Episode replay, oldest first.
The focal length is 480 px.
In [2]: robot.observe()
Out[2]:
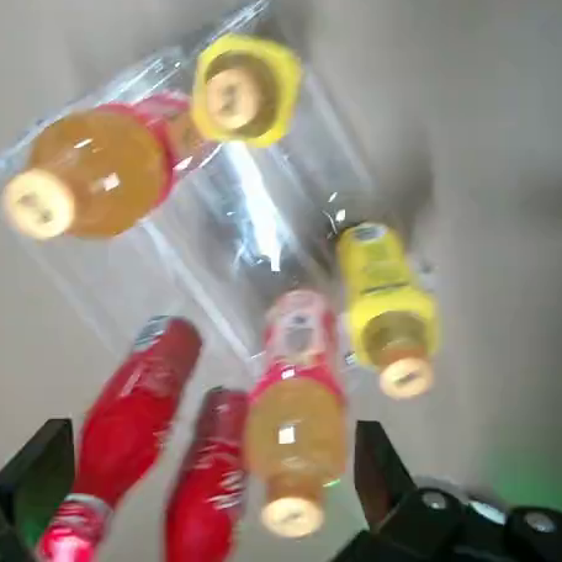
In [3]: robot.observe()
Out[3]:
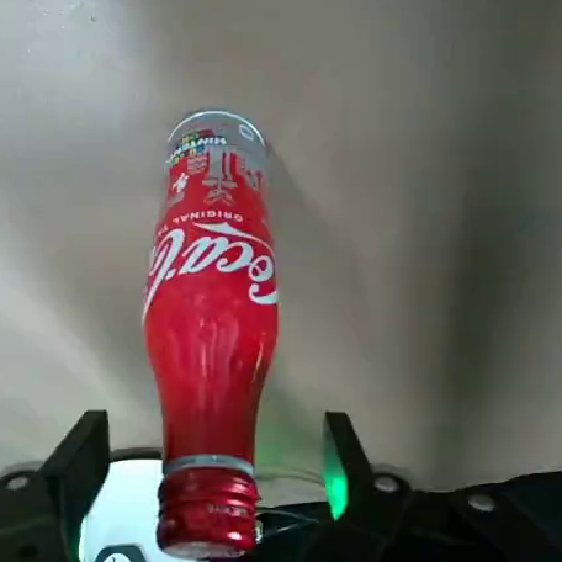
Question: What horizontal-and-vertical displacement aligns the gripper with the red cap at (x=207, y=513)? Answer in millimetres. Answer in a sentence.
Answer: Go 1 millimetre to the left and 9 millimetres down.

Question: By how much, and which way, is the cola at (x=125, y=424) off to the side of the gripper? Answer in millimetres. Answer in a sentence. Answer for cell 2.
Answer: My estimate is 62 millimetres to the left.

